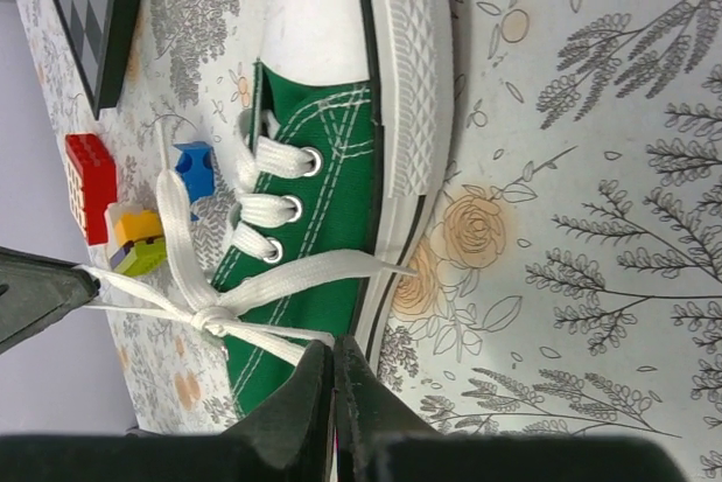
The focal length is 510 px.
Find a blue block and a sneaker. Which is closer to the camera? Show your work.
Blue block: at (194, 166), depth ≈ 32.1 cm
Sneaker: at (345, 127), depth ≈ 15.8 cm
Depths: 15.8 < 32.1
Closer: sneaker
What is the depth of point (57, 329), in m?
0.759
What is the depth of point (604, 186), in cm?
14.0
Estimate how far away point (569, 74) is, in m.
0.140
